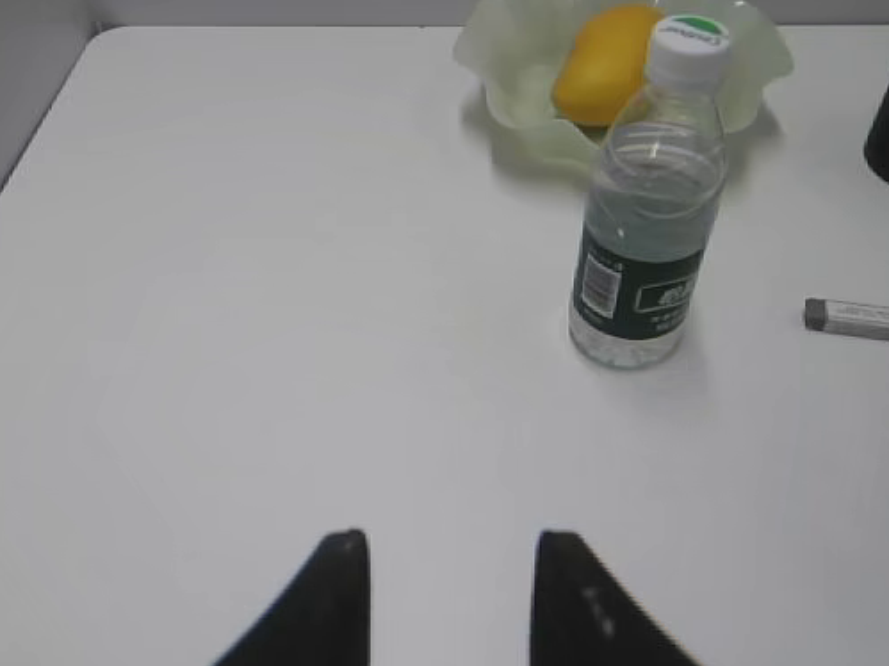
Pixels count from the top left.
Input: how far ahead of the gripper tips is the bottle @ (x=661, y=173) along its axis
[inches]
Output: roughly 10.8 inches
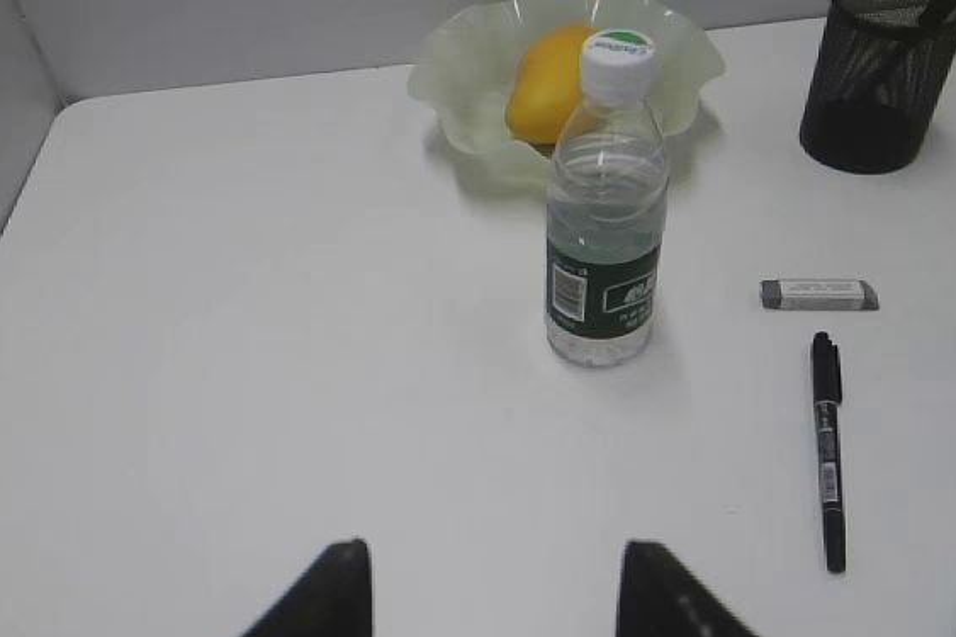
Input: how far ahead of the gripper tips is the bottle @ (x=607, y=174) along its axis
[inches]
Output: roughly 10.9 inches
